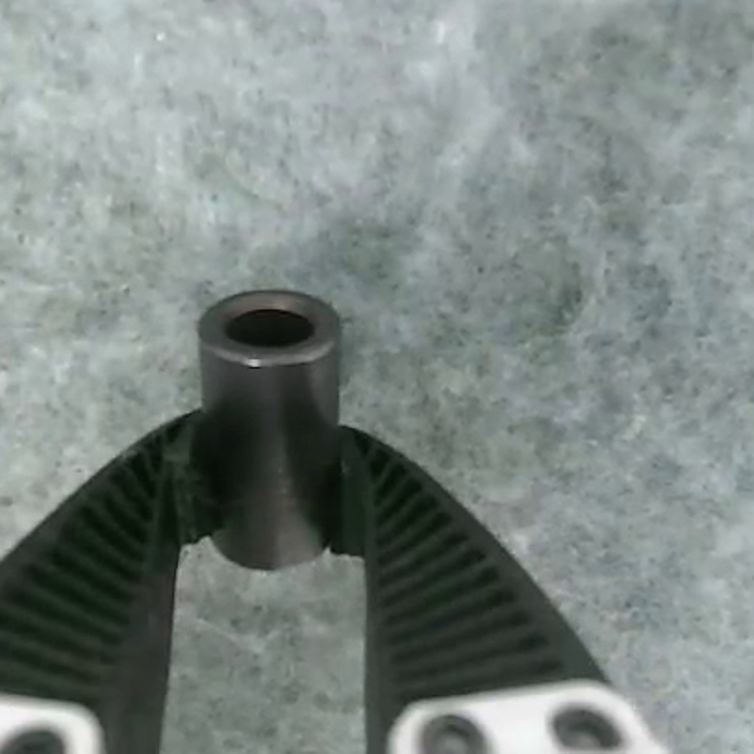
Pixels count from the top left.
<question>Please tell me how long the dark sleeve located at (267, 401) is. (Unit: inches) Just the number.</question>
<answer>1.6</answer>
<question>Find the depth of the dark sleeve located at (267, 401). (Unit: inches) Just the number.</question>
<answer>4.2</answer>
<question>What width must the gripper clear to close on the dark sleeve located at (267, 401)? (Unit: inches) Just the number.</question>
<answer>0.7</answer>
